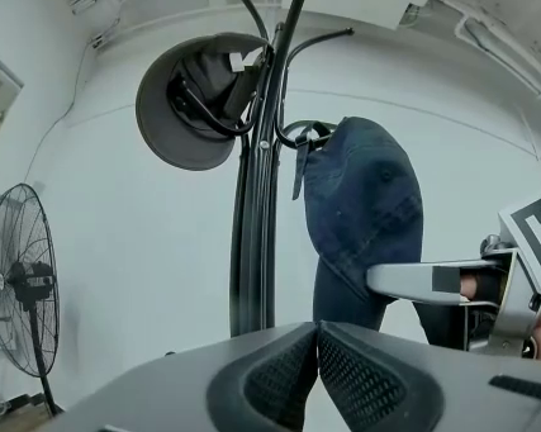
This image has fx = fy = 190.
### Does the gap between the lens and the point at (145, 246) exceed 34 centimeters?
yes

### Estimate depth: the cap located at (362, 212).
approx. 14.4 centimeters

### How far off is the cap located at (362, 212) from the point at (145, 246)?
approx. 95.9 centimeters

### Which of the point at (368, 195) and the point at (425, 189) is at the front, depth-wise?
the point at (368, 195)

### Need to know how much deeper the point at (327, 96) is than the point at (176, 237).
approx. 19.4 centimeters

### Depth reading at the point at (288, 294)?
approx. 72.4 centimeters

